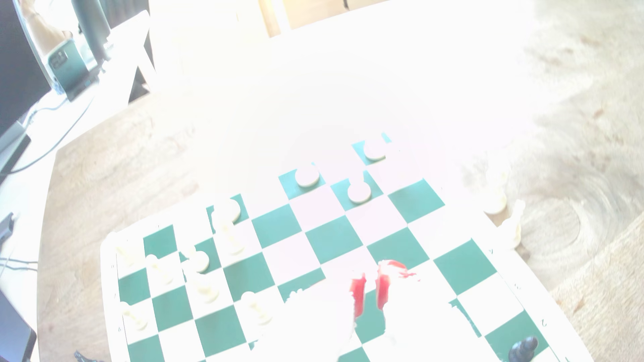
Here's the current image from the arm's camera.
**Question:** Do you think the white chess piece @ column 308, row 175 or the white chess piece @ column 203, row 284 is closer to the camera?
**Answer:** The white chess piece @ column 203, row 284

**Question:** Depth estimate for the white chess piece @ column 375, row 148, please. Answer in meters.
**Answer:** 0.365 m

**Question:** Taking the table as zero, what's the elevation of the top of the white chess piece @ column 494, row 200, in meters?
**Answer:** 0.024 m

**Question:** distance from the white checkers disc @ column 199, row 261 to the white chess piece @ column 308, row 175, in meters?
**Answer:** 0.118 m

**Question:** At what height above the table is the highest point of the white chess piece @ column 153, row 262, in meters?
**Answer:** 0.027 m

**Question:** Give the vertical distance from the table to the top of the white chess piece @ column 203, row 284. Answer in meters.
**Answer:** 0.021 m

